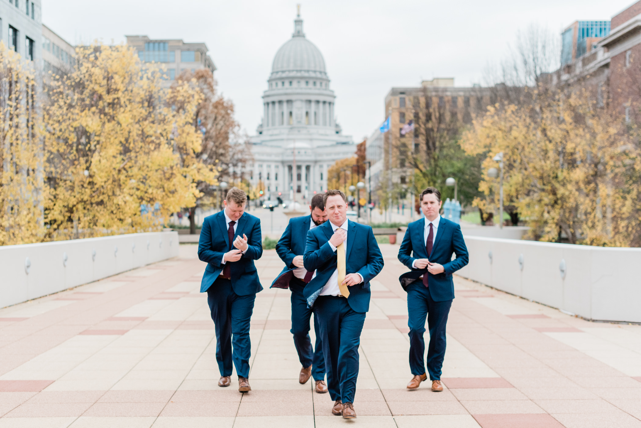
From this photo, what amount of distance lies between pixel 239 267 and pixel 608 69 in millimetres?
36761

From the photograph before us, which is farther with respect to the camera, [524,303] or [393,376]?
[524,303]

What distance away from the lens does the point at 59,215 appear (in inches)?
775

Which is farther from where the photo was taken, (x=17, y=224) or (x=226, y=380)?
(x=17, y=224)

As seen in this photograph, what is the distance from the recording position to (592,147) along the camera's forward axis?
73.7ft

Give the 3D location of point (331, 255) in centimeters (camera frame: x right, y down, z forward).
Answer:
(9, 35, 523)

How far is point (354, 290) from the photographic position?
536 centimetres

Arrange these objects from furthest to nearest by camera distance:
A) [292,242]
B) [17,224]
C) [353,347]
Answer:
[17,224], [292,242], [353,347]

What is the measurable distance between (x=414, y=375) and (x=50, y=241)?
14.9m

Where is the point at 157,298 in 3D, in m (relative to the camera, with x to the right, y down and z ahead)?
(-3.42, 1.77, 13.06)

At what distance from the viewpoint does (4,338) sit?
8.81m

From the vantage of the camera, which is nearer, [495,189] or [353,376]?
[353,376]

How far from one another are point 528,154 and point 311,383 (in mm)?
20396

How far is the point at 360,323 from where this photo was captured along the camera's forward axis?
17.5ft

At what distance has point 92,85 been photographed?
852 inches

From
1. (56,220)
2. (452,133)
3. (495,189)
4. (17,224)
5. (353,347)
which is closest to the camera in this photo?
(353,347)

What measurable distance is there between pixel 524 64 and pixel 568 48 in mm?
2328

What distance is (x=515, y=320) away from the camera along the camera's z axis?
34.7ft

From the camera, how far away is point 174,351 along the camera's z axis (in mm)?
8141

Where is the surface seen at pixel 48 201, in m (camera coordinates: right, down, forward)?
(-8.41, -0.39, 19.28)

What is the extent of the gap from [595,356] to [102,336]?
669 cm

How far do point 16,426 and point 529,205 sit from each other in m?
23.4

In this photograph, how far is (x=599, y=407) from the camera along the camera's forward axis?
226 inches
